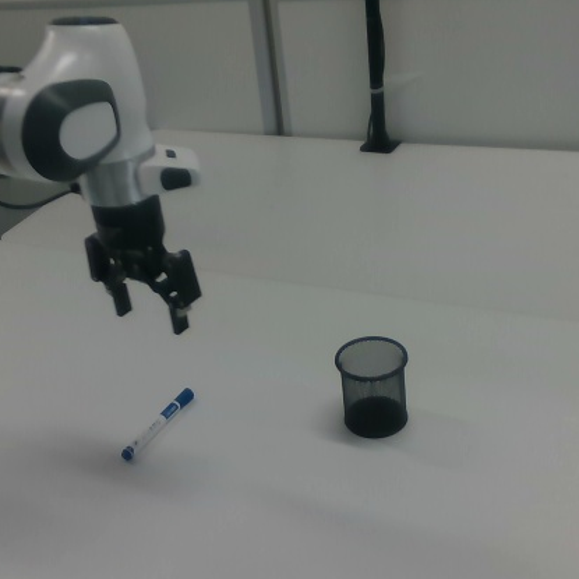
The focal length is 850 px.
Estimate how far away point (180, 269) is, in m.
0.92
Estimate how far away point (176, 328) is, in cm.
96.6
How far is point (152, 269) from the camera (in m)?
0.94
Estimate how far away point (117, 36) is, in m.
0.81
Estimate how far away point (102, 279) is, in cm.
101.2
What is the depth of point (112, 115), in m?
0.80
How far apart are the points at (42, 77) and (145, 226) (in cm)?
19.8
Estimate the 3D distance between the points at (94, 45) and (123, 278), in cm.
29.9
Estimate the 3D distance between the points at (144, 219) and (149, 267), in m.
0.06
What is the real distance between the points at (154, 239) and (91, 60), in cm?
20.4
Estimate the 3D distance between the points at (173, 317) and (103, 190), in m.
0.17
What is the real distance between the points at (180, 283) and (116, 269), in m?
0.09
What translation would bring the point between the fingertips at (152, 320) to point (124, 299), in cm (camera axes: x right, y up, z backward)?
-3.6, 2.5, -1.6
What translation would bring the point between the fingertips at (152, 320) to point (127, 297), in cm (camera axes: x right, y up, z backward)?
-3.3, 2.7, -2.0
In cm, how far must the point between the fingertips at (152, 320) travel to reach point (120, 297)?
4.9
